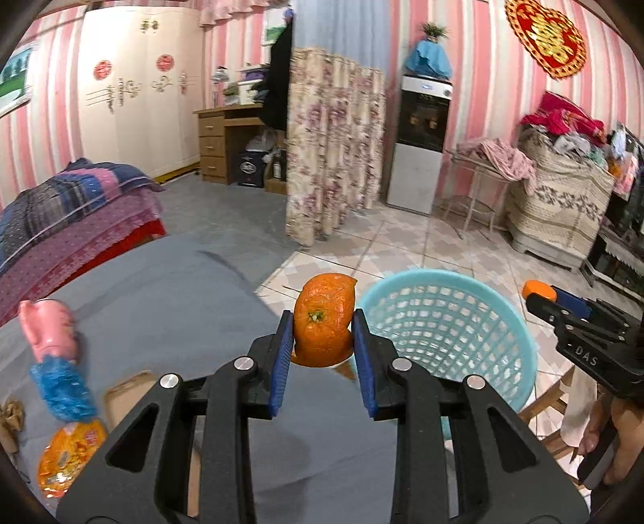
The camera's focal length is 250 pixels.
The turquoise basket located at (447, 323) and the grey table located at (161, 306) sit about 0.430 metres from each other.
The true width of the orange peel is 0.025 metres.
The range from the camera to the turquoise basket is 0.370 metres.
